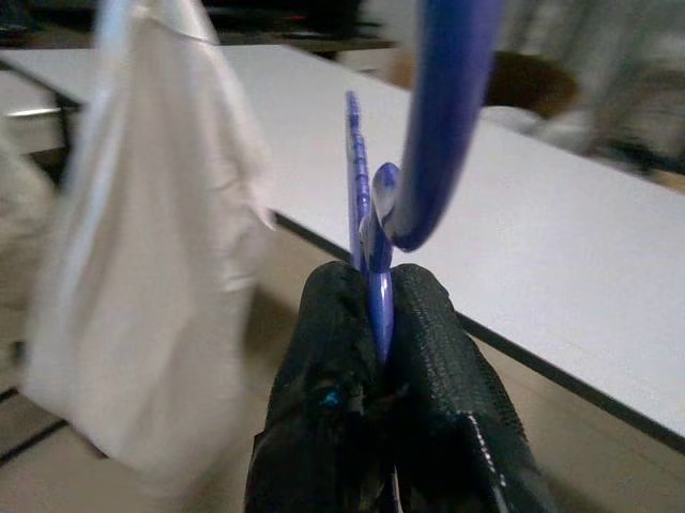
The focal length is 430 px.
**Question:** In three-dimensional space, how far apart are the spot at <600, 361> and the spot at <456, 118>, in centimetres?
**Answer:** 34.7

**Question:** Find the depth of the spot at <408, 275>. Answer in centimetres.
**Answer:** 8.0

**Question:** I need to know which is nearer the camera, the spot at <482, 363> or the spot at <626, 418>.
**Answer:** spot at <482, 363>

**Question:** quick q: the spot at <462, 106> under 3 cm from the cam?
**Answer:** nope

